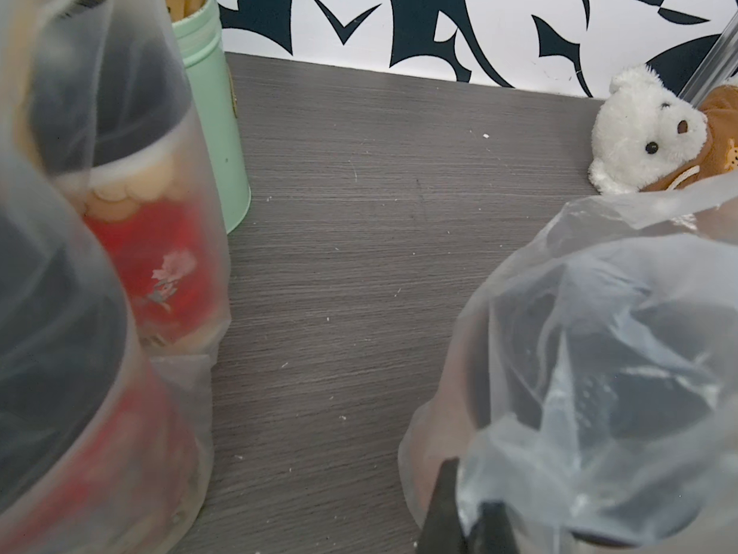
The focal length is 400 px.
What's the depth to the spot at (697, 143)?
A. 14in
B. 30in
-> A.
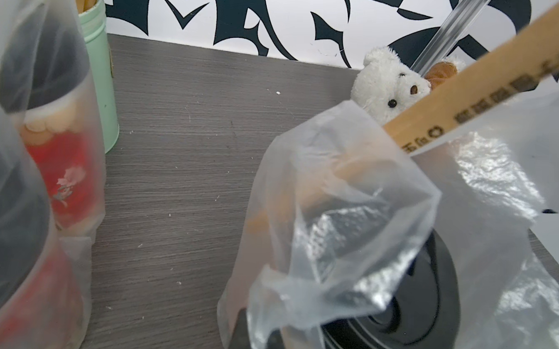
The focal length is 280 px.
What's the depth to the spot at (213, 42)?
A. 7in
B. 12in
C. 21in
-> C.
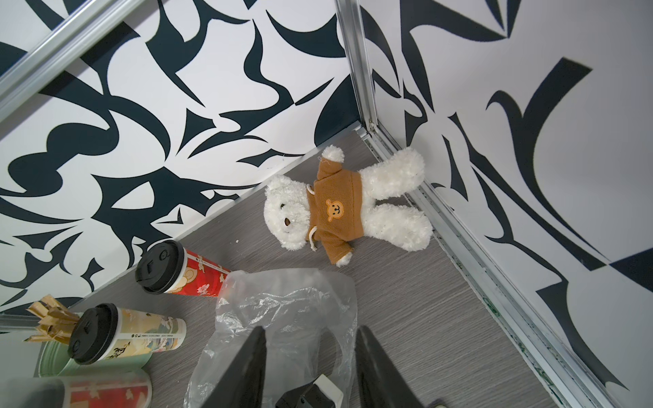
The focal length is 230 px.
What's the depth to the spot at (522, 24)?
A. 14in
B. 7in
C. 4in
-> B.
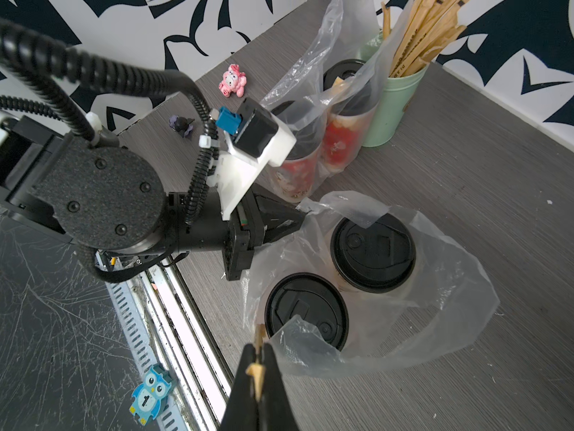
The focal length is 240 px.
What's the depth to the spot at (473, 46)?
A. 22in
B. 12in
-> A.
